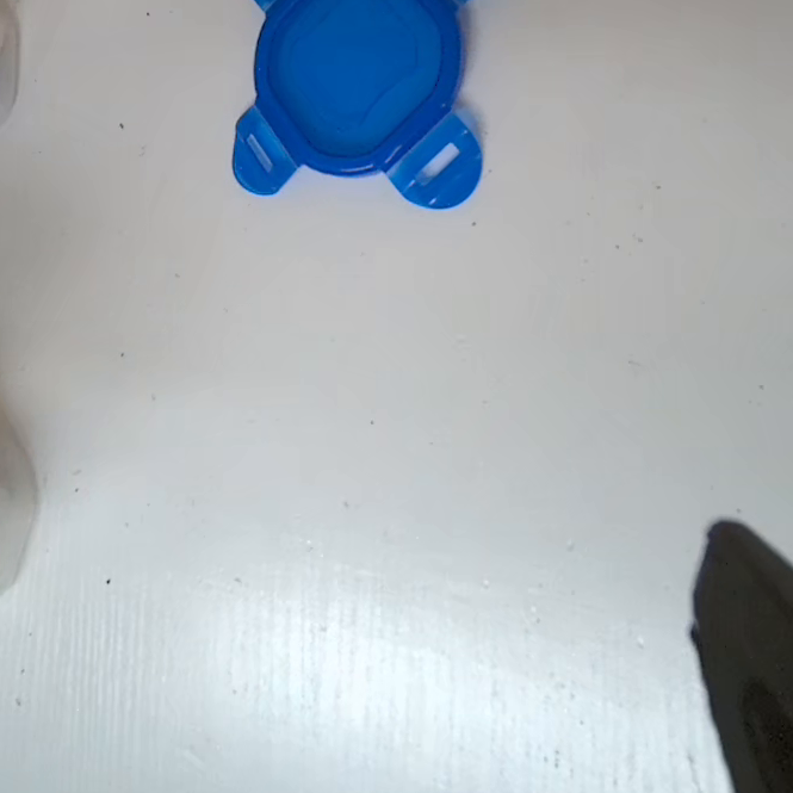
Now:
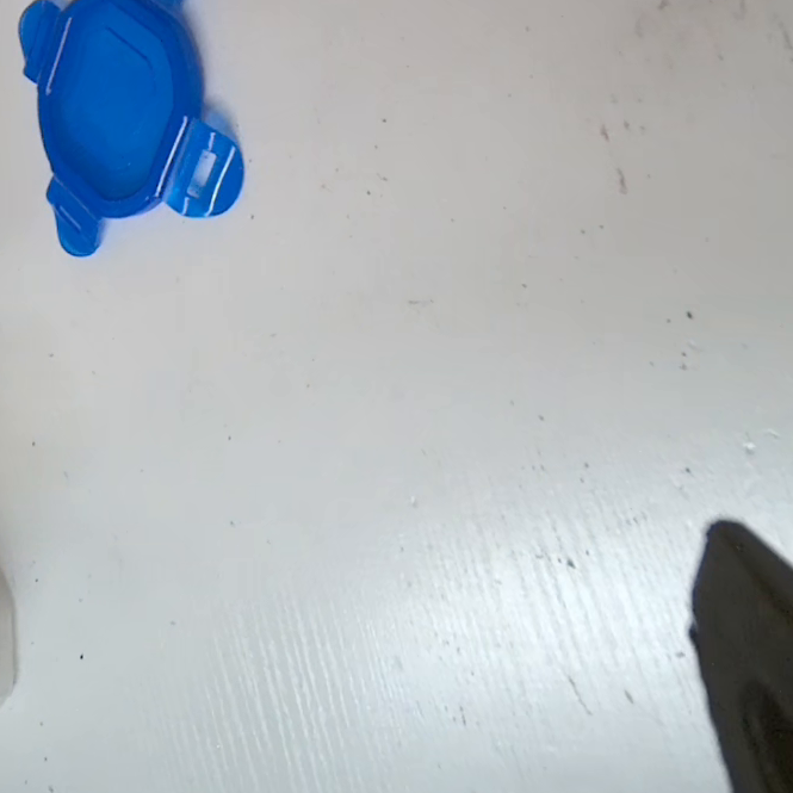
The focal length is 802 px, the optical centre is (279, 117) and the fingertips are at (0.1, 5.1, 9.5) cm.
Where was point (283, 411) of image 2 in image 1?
[446, 415]
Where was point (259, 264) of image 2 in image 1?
[465, 269]
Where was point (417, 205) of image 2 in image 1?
[667, 275]
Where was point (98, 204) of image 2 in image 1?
[302, 151]
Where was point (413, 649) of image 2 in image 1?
[519, 679]
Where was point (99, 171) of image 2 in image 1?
[310, 119]
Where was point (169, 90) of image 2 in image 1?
[432, 73]
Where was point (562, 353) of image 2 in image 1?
[779, 460]
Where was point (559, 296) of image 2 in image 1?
out of view
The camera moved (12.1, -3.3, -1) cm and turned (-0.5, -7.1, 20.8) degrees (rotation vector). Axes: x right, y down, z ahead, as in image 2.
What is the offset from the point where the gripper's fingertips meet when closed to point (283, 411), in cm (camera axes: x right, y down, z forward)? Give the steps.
Match in image 1: (446, 415)
Lens distortion: small
With the camera's turn undone = (446, 415) rotated by (0.5, 7.1, -20.8) degrees = (649, 320)
Parallax in x = 649 − 283 = 366 px
Pixels from centre = 649 − 279 = 370 px
Depth = (focal length × move right − pixels from centre × move ahead) / parallax = (802 × 12.1 − 370 × (-1)) / 366 = (9704.2 − (-370)) / 366 = 10074.2 / 366 = 27.5 cm
Right of the camera ≈ 0.1 cm
Down from the camera ≈ 9.5 cm
Offset = (right, down, depth) − fingertips = (0.1, 9.5, 27.5) − (0.1, 5.1, 9.5) = (0.0, 4.4, 18.0) cm
If I closed now, would that point be between the fingertips? no
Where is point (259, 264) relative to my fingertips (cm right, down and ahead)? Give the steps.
Match in image 1: (465, 269)
Lens distortion: small
With the camera's turn undone = (465, 269) rotated by (0.5, 7.1, -20.8) degrees = (614, 171)
Parallax in x = 614 − 259 = 355 px
Pixels from centre = 614 − 279 = 335 px
Depth = (focal length × move right − pixels from centre × move ahead) / parallax = (802 × 12.1 − 335 × (-1)) / 355 = (9704.2 − (-335)) / 355 = 10039.2 / 355 = 28.3 cm
Right of the camera ≈ -0.7 cm
Down from the camera ≈ 4.8 cm
Offset = (right, down, depth) − fingertips = (-0.7, 4.8, 28.3) − (0.1, 5.1, 9.5) = (-0.8, -0.3, 18.8) cm
If I closed now, would that point be between the fingertips? no
